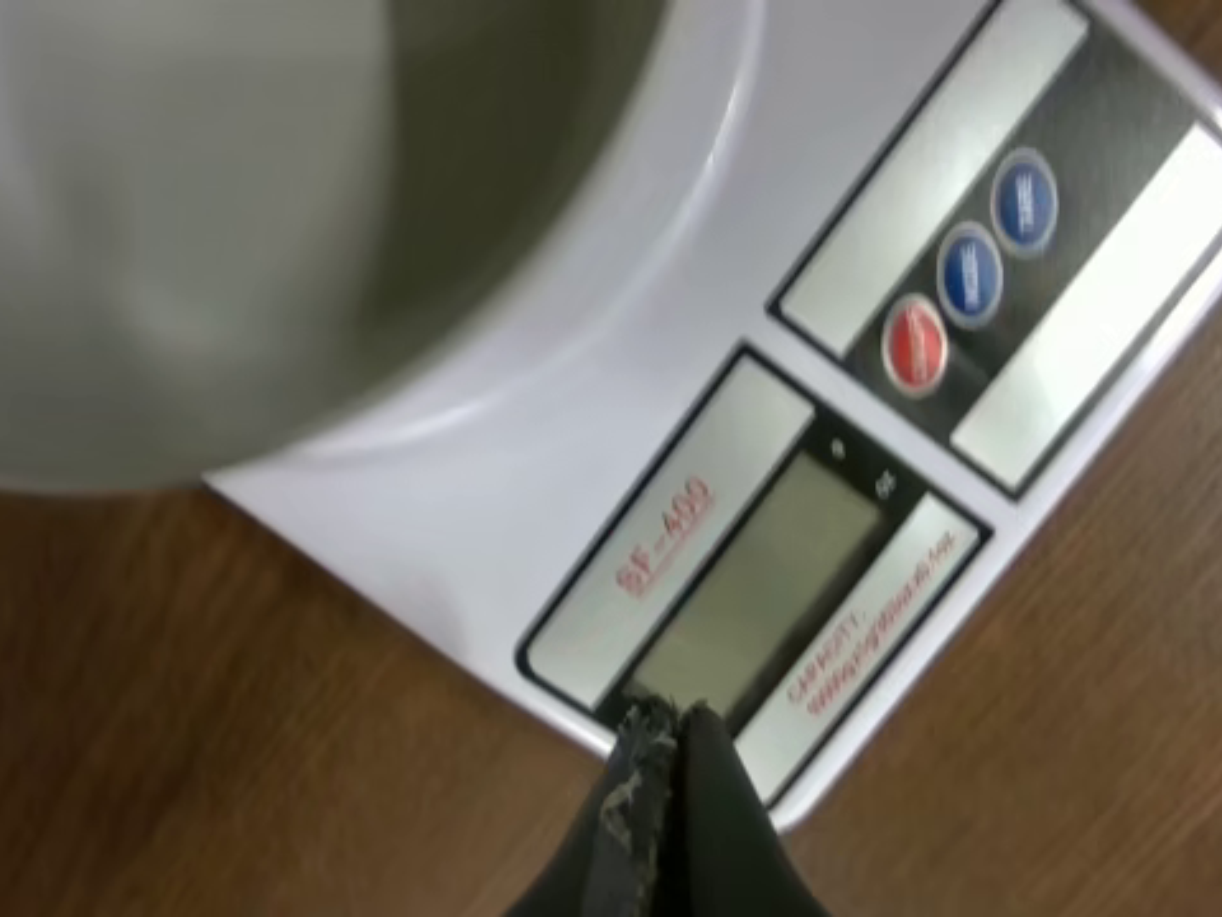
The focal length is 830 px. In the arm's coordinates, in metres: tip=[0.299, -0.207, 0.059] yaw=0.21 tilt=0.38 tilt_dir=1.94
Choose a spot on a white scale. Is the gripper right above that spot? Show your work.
White scale: at (698, 497)
Where the gripper would land: (703, 632)
Gap right in the image ~ -0.001 m
Gap up in the image ~ 0.024 m
Image right, in the arm's axes = (cos(yaw), sin(yaw)) = (cos(0.21), sin(0.21)) = (0.978, 0.208)
Image up, in the arm's axes = (-sin(yaw), cos(yaw)) = (-0.208, 0.978)
Move = gap right * image right + gap up * image up = -0.001 * (0.978, 0.208) + 0.024 * (-0.208, 0.978) = (-0.006, 0.023) m
Target = tip + move = (0.299, -0.207) + (-0.006, 0.023) = (0.293, -0.184) m
Length of the move = sqrt((-0.006)**2 + 0.023**2) = 0.024 m
Lined up (within 0.02 m)? 0.024 >= 0.02, so no
